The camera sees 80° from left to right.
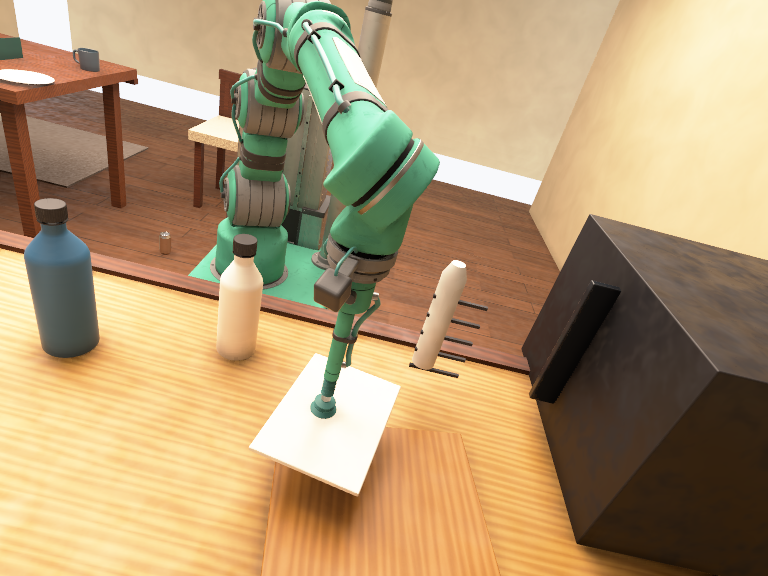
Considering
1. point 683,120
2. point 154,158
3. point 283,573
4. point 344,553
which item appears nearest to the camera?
point 283,573

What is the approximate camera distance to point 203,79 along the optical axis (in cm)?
567.3

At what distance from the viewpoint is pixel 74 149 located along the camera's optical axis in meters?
3.400

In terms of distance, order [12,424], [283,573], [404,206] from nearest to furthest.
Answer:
[404,206]
[283,573]
[12,424]

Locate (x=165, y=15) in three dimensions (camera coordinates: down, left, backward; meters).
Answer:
(-3.172, 2.543, -5.348)

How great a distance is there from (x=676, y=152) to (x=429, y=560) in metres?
2.765

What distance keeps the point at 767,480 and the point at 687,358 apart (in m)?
0.173

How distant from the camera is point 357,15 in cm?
519.3

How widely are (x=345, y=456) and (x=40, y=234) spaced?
0.458 metres

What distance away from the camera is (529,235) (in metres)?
4.180

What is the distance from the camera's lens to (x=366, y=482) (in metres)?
0.567

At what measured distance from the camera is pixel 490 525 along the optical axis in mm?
578

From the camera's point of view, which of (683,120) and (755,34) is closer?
(755,34)

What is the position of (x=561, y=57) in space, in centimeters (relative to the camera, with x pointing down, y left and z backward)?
(-263.0, -202.5, -524.2)

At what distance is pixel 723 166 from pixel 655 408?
220.8cm

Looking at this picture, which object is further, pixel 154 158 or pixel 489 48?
pixel 489 48

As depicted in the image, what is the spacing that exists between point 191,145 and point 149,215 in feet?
4.825

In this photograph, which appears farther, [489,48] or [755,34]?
[489,48]

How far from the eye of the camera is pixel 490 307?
9.575ft

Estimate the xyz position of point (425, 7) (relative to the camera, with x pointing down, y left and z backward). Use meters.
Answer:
(-3.114, -0.461, -5.101)

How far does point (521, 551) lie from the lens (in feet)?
1.832

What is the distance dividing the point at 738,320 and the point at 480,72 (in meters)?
5.530

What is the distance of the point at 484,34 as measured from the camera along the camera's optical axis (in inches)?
204.24
